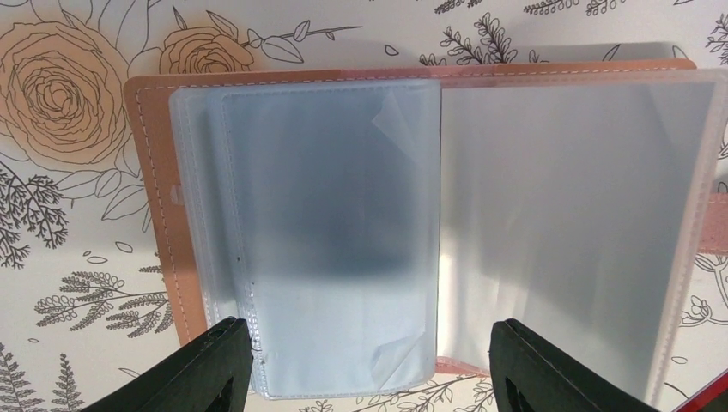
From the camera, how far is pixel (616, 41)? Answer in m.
0.108 m
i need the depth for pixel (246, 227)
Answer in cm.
9.8 cm
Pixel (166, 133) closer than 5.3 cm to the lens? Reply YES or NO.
NO
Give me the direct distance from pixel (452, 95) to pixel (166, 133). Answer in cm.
8.0 cm
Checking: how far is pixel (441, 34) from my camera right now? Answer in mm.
105 mm
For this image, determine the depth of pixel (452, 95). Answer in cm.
9.7 cm
